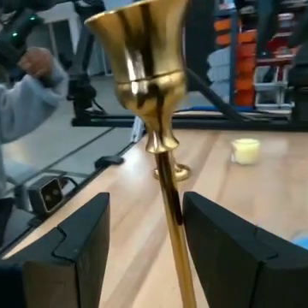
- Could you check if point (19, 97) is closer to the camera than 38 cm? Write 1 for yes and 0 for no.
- 0
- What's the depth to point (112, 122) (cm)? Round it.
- 85 cm or so.
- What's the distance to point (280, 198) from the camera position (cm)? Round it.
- 43 cm from the camera.
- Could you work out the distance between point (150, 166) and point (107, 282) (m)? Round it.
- approx 0.30 m
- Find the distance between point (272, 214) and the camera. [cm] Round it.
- 39 cm or so.
